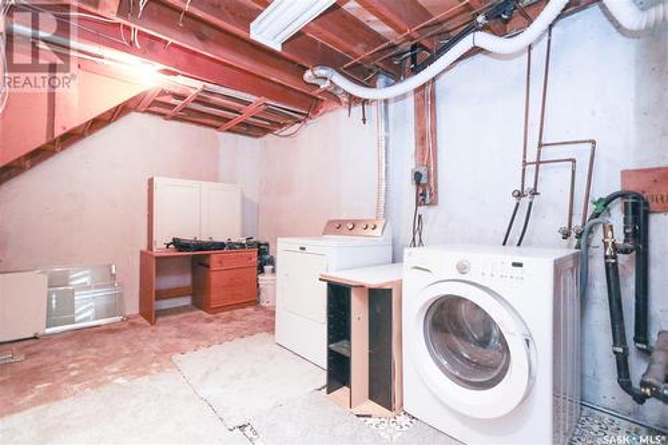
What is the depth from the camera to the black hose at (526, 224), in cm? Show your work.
Opposite edges: (532, 197), (519, 246)
True size across the line of sight ≈ 32.4 cm
Size in the image = sqrt((532 - 519)^2 + (246 - 197)^2) = 51 px
Focal length ≈ 320 px
Distance = focal length * true size / size in the image = 320 * 32.4 / 51 = 203.3 cm
